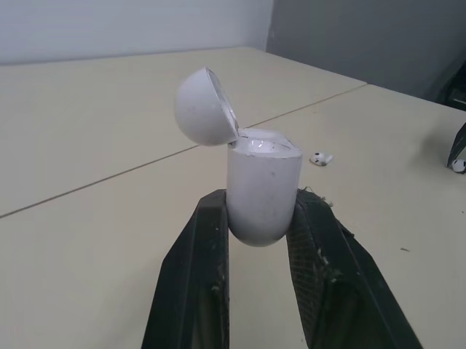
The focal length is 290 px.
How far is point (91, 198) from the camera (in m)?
0.231
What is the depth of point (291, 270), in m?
0.083
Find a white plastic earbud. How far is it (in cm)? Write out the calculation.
Location: (321, 159)
Endpoints: (312, 156), (330, 161)
Apparent size = sqrt((330 - 312)^2 + (161 - 156)^2) = 19 px
Physical size ≈ 2.1 cm
Distance = focal length * physical size / apparent size = 290 * 2.1 / 19 = 32.1 cm
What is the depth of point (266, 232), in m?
0.079
